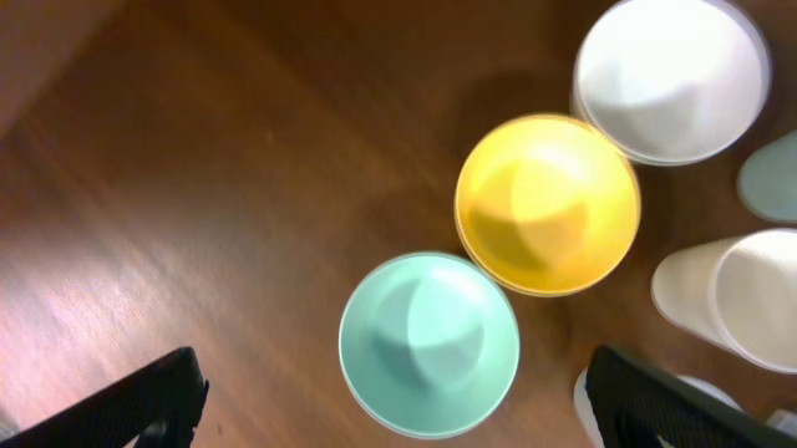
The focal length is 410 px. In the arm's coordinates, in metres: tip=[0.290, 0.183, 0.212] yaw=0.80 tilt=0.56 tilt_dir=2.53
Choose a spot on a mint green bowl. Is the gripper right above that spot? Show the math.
Mint green bowl: pixel (430, 340)
Going straight down, the gripper lands at: (426, 296)
Offset right in the picture: about 0.004 m
Offset up in the picture: about -0.034 m
Picture right, in the arm's axes = (cos(yaw), sin(yaw)) = (cos(0.80), sin(0.80)) = (0.697, 0.717)
Picture up, in the arm's axes = (-sin(yaw), cos(yaw)) = (-0.717, 0.697)
Move = offset right * picture right + offset up * picture up = 0.004 * (0.697, 0.717) + (-0.034) * (-0.717, 0.697) = (0.027, -0.021) m
Goal = tip + move = (0.290, 0.183) + (0.027, -0.021) = (0.317, 0.162) m
Distance to move = sqrt(0.027^2 + (-0.021)^2) = 0.034 m
Lined up (within 0.02 m)? 0.034 >= 0.02, so no
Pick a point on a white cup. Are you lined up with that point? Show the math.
White cup: pixel (749, 269)
Going straight down, the gripper lands at: (426, 296)
Offset right in the picture: about 0.200 m
Offset up in the picture: about 0.025 m
Picture right, in the arm's axes = (cos(yaw), sin(yaw)) = (cos(0.80), sin(0.80)) = (0.697, 0.717)
Picture up, in the arm's axes = (-sin(yaw), cos(yaw)) = (-0.717, 0.697)
Move = offset right * picture right + offset up * picture up = 0.200 * (0.697, 0.717) + 0.025 * (-0.717, 0.697) = (0.121, 0.161) m
Goal = tip + move = (0.290, 0.183) + (0.121, 0.161) = (0.411, 0.344) m
Distance to move = sqrt(0.121^2 + 0.161^2) = 0.201 m
Lined up (within 0.02 m)? 0.201 >= 0.02, so no
